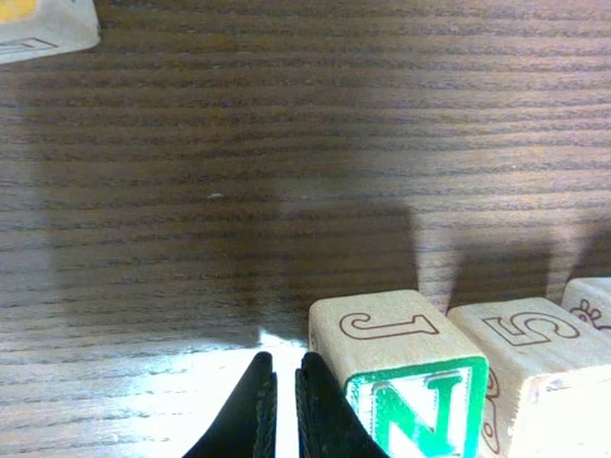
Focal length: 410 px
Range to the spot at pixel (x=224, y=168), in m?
roughly 0.09 meters
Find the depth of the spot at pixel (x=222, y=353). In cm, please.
roughly 10 centimeters
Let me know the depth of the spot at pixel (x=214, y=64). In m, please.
roughly 0.08 meters
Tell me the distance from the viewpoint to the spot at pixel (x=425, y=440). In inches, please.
roughly 3 inches
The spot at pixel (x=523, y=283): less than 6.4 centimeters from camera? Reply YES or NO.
NO
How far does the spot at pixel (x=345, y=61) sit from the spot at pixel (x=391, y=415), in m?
roughly 0.07 meters
